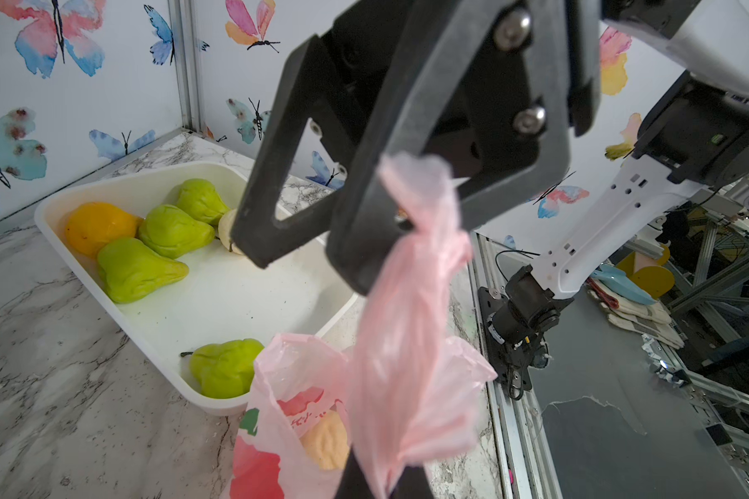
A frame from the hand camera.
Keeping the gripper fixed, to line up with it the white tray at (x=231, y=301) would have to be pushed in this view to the right.
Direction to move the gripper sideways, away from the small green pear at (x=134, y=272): right.
